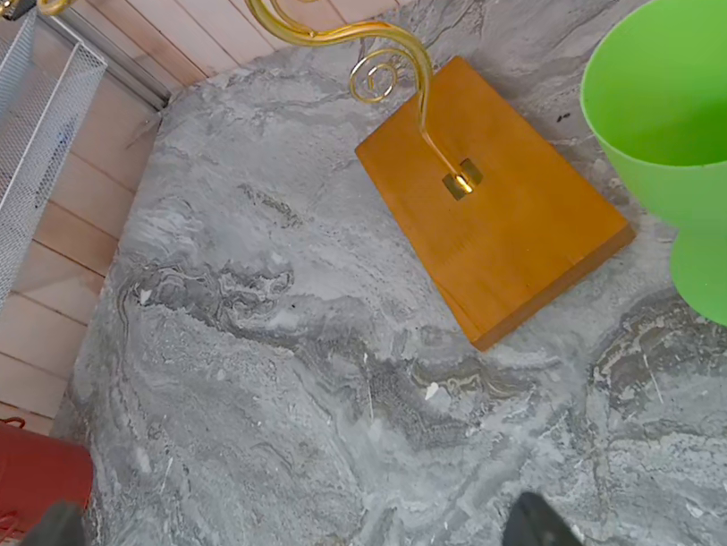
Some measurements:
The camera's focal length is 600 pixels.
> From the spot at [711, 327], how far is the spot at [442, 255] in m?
0.167 m
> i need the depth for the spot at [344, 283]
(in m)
0.528 m
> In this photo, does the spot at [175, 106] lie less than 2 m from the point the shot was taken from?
yes
